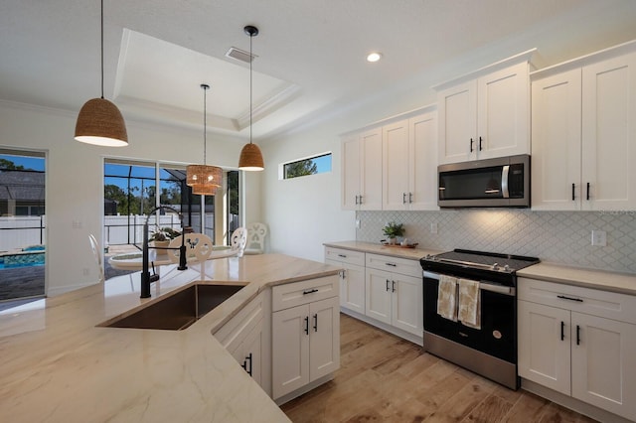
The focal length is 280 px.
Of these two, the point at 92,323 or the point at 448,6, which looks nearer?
the point at 92,323

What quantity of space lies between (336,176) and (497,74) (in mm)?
2462

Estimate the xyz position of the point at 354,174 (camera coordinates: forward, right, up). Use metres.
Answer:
(3.80, 0.49, 0.50)

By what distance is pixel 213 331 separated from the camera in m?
1.16

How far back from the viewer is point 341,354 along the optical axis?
2715 mm

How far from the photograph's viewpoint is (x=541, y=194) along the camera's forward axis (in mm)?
2236

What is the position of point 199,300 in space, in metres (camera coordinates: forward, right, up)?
(1.86, -0.78, -0.59)

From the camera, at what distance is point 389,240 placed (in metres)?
3.57

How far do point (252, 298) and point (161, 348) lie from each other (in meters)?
0.67

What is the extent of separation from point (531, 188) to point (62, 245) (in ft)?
20.0

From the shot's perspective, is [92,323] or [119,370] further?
[92,323]

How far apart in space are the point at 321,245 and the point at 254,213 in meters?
2.29

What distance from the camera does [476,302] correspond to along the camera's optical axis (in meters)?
2.28

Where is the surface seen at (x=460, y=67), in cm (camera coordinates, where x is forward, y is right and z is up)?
(302, 153, 155)

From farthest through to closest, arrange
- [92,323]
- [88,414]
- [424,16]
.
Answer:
[424,16]
[92,323]
[88,414]

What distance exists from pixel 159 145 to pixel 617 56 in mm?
5949

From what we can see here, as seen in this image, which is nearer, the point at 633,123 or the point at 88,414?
the point at 88,414

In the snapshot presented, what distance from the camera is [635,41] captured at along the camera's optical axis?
1.83 metres

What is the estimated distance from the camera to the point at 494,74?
2426 millimetres

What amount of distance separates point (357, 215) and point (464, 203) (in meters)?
1.73

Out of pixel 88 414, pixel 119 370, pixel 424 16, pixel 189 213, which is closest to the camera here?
pixel 88 414

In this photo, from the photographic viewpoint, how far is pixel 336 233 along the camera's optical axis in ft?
14.8

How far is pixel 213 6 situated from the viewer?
2145 millimetres
